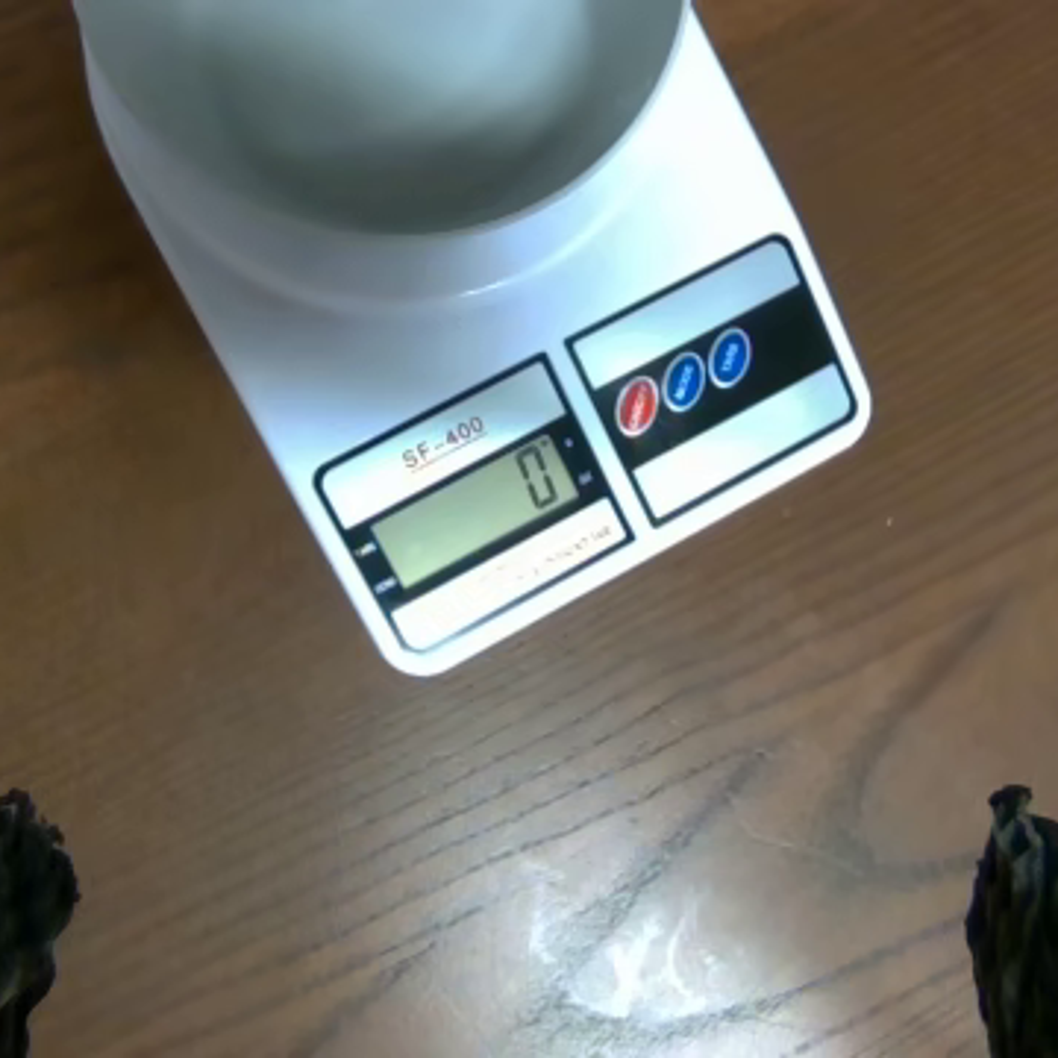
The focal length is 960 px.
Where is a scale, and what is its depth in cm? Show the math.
Pixel: (739, 204)
Edges: (229, 380), (740, 107)
Size in the image = √((740 - 229)² + (380 - 107)²) = 579 px
True size ≈ 15.1 cm
Depth = focal length × true size / size in the image = 960 × 15.1 / 579 = 25.0 cm
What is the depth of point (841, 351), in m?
0.26
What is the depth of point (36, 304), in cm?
24.9
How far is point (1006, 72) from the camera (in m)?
0.29
